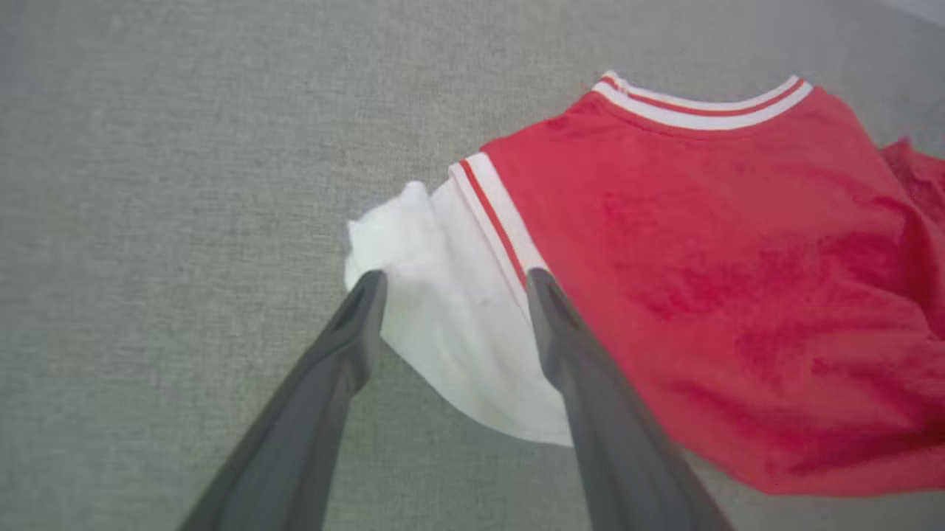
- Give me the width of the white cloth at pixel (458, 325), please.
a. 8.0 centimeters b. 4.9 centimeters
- b.
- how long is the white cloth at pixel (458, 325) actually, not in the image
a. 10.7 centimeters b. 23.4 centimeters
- a.
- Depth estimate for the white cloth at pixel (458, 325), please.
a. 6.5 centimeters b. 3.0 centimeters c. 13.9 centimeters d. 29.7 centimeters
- c.
